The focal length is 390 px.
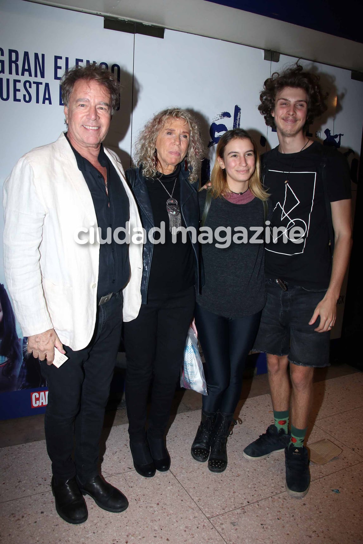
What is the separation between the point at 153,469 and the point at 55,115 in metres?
2.14

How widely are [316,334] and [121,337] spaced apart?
1231 mm

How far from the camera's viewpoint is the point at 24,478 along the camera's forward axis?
6.80 ft

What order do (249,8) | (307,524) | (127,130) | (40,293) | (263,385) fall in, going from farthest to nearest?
(263,385) > (127,130) > (249,8) > (307,524) > (40,293)

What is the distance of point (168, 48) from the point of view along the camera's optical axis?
2631 millimetres

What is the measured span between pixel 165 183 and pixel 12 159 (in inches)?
39.7

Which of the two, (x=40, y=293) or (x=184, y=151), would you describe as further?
(x=184, y=151)

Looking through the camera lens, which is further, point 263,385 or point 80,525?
point 263,385

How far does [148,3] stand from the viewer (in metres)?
2.21

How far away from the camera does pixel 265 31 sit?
2.57 m

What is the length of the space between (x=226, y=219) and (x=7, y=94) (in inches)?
57.9

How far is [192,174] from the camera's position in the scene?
2.09m

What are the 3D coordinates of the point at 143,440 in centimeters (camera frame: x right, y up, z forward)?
(-21, -91, 213)

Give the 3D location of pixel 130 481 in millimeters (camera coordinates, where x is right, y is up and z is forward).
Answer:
(-270, -1101, 2076)

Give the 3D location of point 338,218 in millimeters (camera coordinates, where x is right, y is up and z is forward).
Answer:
(792, 271, 1991)

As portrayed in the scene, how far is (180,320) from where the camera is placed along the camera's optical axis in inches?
79.8

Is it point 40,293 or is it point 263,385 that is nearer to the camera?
point 40,293

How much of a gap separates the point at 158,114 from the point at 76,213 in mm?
794

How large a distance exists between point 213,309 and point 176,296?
219mm

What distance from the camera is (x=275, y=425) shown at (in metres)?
2.40

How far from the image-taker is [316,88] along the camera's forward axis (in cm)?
222

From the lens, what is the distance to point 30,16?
224cm

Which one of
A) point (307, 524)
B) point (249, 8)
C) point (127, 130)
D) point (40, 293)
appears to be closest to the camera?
point (40, 293)
